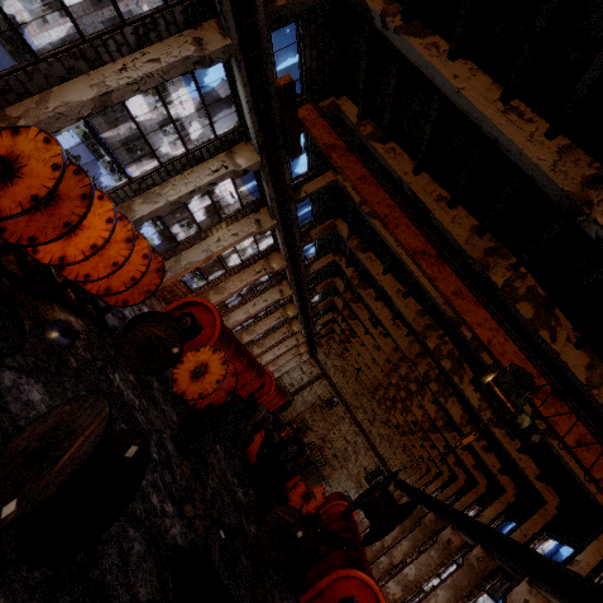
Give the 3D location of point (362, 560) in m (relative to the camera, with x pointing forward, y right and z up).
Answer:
(15.48, 2.32, -9.55)

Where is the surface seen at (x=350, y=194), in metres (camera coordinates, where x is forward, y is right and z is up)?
(18.45, 2.34, 5.05)

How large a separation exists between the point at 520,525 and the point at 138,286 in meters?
18.7

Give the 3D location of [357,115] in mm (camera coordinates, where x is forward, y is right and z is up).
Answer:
(14231, 2056, 6795)

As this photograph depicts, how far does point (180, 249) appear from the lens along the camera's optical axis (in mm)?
17817

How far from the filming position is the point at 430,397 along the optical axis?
28.4 meters

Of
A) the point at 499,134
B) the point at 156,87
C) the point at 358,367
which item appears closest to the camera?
the point at 499,134

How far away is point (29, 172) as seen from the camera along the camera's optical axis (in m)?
7.12

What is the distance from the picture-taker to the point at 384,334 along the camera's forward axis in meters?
29.1

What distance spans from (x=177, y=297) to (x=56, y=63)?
13019mm

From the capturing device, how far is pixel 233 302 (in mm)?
26256

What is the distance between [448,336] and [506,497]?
9.73m

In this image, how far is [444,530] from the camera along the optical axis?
21.9 metres

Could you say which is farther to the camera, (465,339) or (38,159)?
(465,339)

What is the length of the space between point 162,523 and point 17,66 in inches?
394

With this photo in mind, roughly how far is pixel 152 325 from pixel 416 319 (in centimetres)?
1419

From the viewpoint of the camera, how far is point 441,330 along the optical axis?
20.8m

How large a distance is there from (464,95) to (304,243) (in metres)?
14.6

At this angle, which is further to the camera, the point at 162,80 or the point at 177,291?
the point at 177,291

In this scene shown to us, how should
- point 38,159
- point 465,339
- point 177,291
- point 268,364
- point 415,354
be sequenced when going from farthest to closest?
point 268,364 > point 415,354 > point 177,291 > point 465,339 > point 38,159

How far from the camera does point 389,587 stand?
21321 millimetres

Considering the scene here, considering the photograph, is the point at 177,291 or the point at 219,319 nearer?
the point at 219,319

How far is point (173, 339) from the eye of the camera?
445 inches
